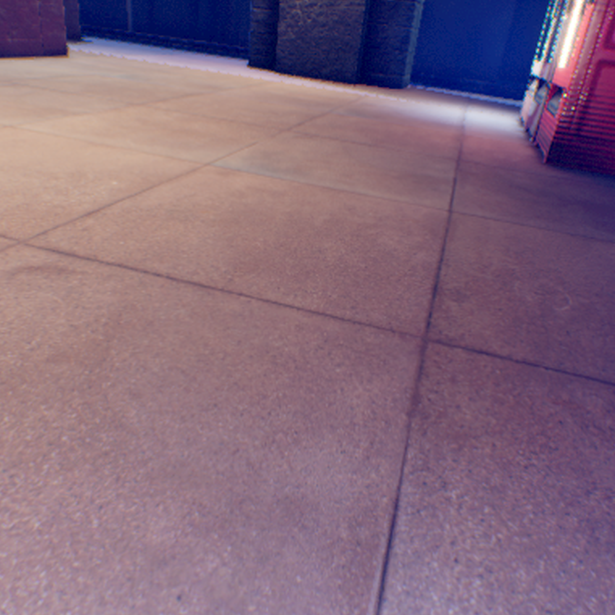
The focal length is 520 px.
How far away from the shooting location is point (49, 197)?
2415 mm

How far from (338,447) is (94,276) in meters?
1.08

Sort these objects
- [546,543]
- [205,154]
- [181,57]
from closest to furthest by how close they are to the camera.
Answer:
[546,543]
[205,154]
[181,57]

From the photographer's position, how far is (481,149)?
480 cm

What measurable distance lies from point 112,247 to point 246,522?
4.42 ft

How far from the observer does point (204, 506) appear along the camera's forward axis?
103 centimetres

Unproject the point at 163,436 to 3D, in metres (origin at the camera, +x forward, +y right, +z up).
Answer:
(1.18, -0.32, -0.28)

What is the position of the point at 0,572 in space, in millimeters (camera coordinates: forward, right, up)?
(887, -498, -427)

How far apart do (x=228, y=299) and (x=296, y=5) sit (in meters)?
8.63

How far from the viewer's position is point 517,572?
97 cm

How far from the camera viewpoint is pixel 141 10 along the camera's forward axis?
21.0 m

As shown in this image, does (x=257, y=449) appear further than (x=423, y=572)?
Yes

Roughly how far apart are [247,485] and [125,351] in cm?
57

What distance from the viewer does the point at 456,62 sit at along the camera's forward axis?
18.3 meters

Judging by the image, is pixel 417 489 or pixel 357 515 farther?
pixel 417 489

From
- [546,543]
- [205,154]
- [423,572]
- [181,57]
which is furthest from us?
[181,57]

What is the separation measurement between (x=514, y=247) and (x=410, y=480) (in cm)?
171

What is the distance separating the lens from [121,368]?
1.37m

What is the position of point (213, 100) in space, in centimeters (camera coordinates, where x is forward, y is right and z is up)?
(561, -103, 230)

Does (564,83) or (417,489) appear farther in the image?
(564,83)

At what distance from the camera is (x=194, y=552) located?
0.95m

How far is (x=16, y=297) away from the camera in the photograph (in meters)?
1.62

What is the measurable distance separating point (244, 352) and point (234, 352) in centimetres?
3
